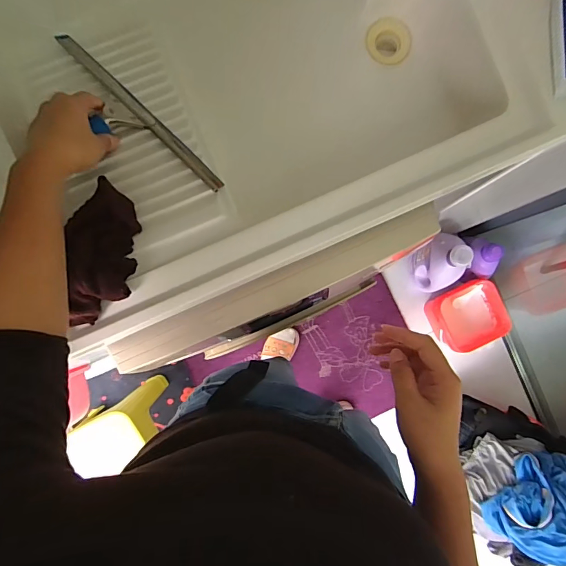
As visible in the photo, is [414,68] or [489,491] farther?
[489,491]

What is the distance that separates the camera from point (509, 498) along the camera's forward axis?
1.209 meters

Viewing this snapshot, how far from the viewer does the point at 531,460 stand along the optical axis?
48.04 inches

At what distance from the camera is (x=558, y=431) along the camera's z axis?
1.511 metres

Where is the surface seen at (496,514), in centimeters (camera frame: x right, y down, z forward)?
(68.9, 75.3, 121.0)

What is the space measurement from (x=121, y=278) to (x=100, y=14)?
1.495 feet

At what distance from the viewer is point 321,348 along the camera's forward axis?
155.6 cm

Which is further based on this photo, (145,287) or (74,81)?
(74,81)

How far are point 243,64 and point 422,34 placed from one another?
32.8 centimetres

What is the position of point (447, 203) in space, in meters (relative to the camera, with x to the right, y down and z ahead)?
(0.538, -0.250, 1.331)

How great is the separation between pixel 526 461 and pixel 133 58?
1.475m

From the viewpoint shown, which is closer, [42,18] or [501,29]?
[501,29]

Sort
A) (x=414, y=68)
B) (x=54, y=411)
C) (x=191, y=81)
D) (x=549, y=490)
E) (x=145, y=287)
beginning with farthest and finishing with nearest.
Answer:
(x=549, y=490) > (x=191, y=81) > (x=414, y=68) > (x=145, y=287) > (x=54, y=411)

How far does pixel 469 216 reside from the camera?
1271mm

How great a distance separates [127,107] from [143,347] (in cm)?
36.2

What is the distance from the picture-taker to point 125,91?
2.007ft

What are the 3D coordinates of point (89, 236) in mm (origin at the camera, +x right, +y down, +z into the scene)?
(-238, -53, 512)

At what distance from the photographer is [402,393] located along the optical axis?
0.382 metres

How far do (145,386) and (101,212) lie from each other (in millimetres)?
1043

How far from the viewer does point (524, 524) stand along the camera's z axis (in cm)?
116.1

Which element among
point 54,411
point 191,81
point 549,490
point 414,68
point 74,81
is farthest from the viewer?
point 549,490

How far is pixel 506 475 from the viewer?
4.087ft

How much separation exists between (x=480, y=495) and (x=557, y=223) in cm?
95.9
